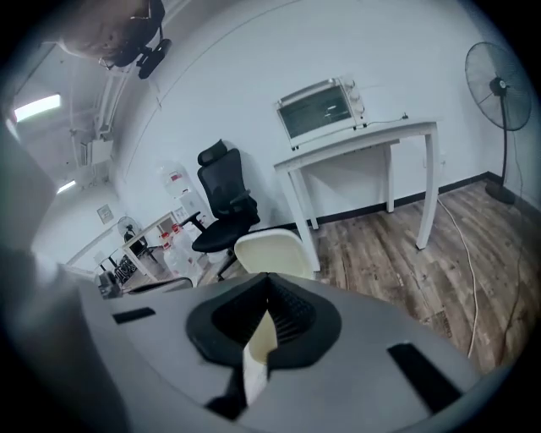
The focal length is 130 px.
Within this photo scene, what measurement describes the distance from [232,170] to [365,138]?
1.020m

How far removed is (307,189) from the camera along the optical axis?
1.130 metres

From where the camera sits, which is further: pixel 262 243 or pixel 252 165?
pixel 252 165

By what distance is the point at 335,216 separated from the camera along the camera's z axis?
3.831 feet

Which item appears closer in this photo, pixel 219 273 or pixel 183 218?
pixel 219 273

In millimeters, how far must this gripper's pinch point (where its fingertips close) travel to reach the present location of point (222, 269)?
1154

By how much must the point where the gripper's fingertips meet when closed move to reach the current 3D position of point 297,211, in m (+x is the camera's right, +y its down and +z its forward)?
(0.143, -0.060, 0.535)

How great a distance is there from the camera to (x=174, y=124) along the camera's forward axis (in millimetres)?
1142

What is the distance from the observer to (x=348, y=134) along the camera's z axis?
39.5 cm

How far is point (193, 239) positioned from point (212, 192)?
802 mm

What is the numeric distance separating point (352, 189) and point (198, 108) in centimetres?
171.3

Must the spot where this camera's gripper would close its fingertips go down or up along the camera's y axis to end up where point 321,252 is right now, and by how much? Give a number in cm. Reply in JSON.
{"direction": "down", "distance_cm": 26.5}

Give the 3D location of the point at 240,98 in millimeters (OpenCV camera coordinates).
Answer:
(-263, -997, 880)

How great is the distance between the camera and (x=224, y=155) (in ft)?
3.634

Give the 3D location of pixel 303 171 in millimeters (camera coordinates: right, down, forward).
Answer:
(290, -359, 1062)

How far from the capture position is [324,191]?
1095 millimetres

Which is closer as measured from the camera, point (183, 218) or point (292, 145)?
point (292, 145)

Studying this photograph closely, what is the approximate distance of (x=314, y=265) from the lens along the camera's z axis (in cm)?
78.6

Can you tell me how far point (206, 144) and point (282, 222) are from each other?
1187 millimetres

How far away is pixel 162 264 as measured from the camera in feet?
6.378

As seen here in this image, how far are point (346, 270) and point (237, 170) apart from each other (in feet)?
3.781

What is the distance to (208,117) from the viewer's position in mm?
1031

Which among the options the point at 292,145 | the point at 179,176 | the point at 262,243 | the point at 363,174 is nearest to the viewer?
the point at 262,243

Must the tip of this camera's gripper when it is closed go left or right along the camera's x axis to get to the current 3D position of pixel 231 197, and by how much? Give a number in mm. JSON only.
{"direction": "left", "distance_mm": 364}

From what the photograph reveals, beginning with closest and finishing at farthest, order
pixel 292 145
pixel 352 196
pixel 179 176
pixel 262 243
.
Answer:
1. pixel 262 243
2. pixel 292 145
3. pixel 352 196
4. pixel 179 176

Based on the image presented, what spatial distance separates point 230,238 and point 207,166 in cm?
83.4

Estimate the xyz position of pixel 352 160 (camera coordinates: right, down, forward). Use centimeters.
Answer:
(67.0, -42.9, 90.1)
